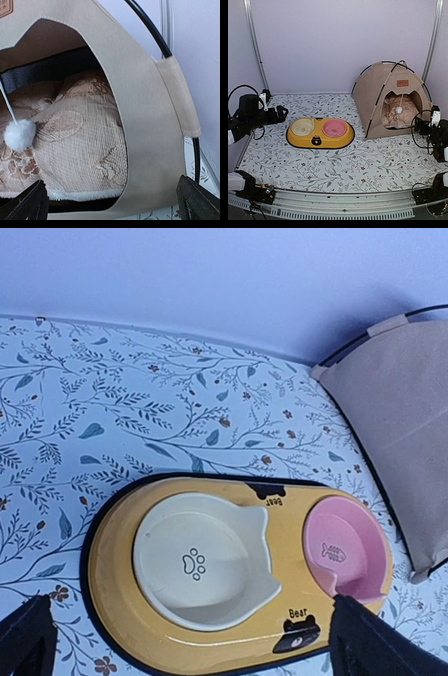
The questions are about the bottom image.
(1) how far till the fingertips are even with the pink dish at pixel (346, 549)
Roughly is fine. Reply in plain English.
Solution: That'd be 21 centimeters.
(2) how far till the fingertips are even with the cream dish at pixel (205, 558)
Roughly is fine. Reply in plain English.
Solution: That'd be 16 centimeters.
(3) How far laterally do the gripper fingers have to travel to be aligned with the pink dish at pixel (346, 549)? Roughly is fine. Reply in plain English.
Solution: 19 centimeters right, more or less.
